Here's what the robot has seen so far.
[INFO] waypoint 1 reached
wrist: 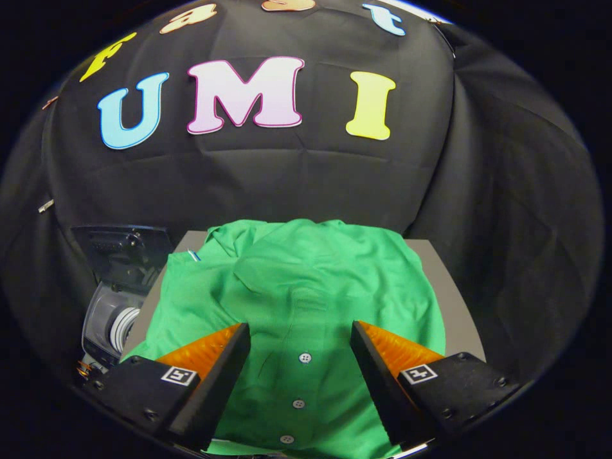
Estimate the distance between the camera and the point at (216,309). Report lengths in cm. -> 15.8 cm
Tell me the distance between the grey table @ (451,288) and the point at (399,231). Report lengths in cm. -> 72.6 cm
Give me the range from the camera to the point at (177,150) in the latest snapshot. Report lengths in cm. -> 55.6 cm
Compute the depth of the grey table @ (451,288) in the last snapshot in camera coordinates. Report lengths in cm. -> 22.3 cm
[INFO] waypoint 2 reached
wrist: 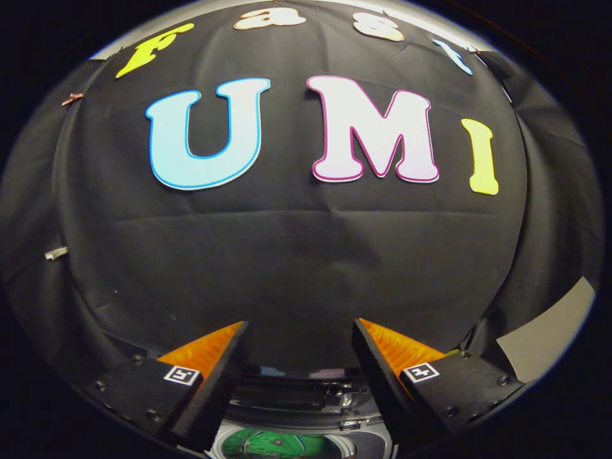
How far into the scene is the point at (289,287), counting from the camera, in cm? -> 51.2 cm
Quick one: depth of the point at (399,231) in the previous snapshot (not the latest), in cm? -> 90.6 cm
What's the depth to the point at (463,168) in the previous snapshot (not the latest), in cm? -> 56.9 cm
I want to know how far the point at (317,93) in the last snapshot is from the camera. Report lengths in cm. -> 40.0 cm
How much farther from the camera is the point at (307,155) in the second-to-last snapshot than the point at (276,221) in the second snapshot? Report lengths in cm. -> 19.3 cm
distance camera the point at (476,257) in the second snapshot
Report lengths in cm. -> 57.0 cm
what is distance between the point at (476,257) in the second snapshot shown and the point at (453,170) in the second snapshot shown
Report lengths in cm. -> 37.3 cm
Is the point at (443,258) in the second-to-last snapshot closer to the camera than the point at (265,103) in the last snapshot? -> No
